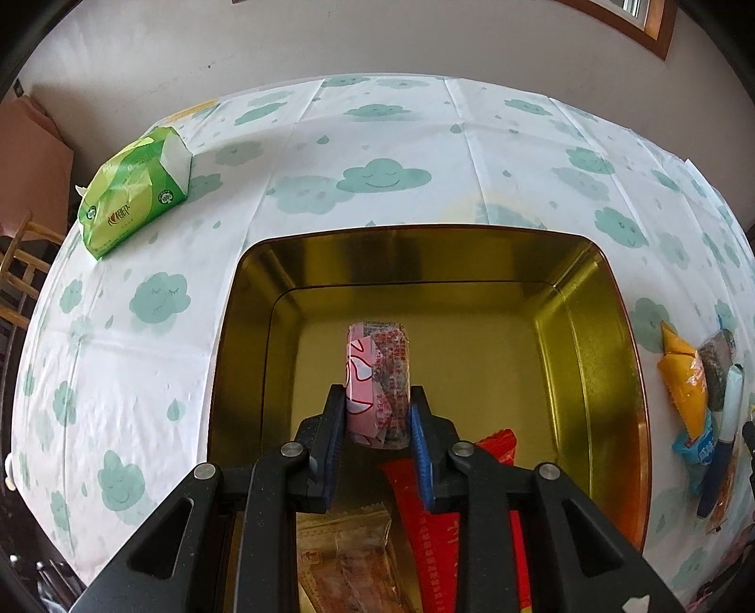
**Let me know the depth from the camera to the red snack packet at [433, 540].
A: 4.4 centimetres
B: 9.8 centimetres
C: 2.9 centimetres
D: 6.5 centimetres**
B: 9.8 centimetres

